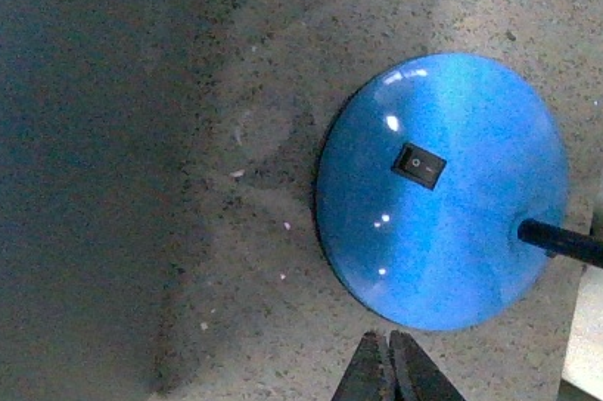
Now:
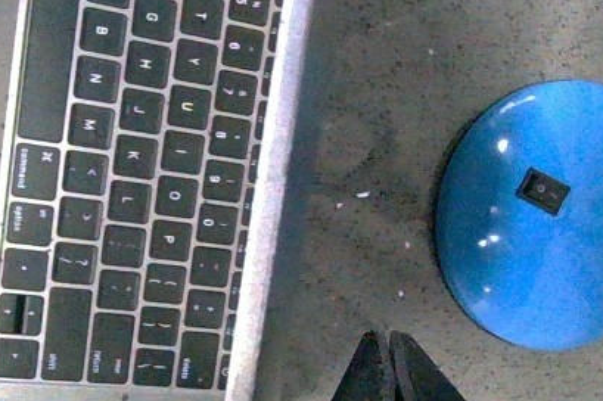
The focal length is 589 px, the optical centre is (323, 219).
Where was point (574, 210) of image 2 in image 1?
[455, 185]
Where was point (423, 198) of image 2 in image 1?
[302, 176]
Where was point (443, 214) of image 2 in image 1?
[321, 192]
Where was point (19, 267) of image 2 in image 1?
out of view
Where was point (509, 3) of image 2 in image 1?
out of view
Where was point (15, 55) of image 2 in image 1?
out of view
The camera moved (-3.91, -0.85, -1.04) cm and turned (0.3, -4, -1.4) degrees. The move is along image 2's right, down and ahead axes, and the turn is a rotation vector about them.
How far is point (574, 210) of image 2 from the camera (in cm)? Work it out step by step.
In image 1: (455, 185)
Lens distortion: small
Corrected for the turn = (455, 185) rotated by (-0.3, 4, 1.4) degrees = (500, 191)
Disparity in x = 500 - 574 = -74 px
Pixels from centre = 500 - 323 = 177 px
Depth = (focal length · move right - pixels from centre · move ahead) / disparity = (589 · (-3.91) - 177 · (-1.04)) / (-74) = (-2302.99 - (-184.08)) / (-74) = -2118.91 / (-74) = 28.6 cm
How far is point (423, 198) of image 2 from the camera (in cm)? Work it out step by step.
In image 1: (302, 176)
Lens distortion: small
Corrected for the turn = (302, 176) rotated by (-0.3, 4, 1.4) degrees = (344, 179)
Disparity in x = 344 - 423 = -79 px
Pixels from centre = 344 - 323 = 21 px
Depth = (focal length · move right - pixels from centre · move ahead) / disparity = (589 · (-3.91) - 21 · (-1.04)) / (-79) = (-2302.99 - (-21.84)) / (-79) = -2281.15 / (-79) = 28.9 cm
